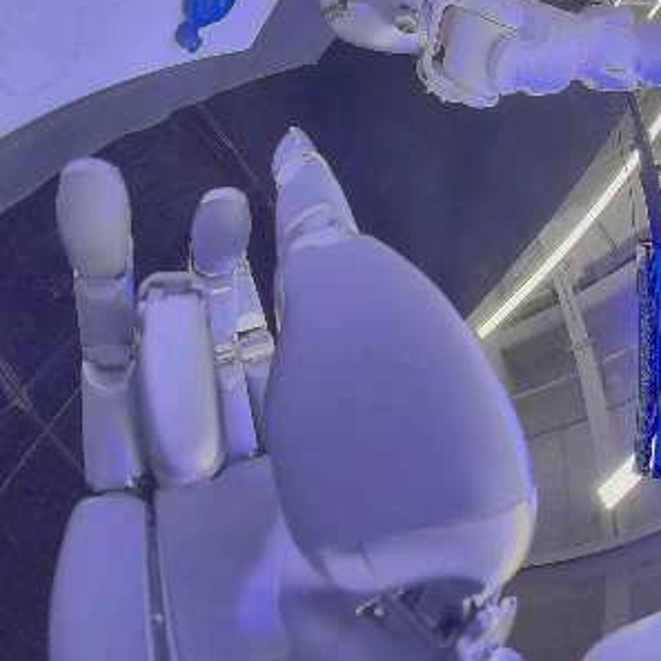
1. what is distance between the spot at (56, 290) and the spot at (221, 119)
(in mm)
about 697 mm
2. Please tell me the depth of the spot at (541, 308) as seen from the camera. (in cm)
about 268.1 cm
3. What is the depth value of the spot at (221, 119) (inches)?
about 35.0 in
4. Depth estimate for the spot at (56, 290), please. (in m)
about 0.529 m
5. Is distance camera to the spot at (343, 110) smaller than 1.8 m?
yes
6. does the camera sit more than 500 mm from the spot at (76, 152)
no
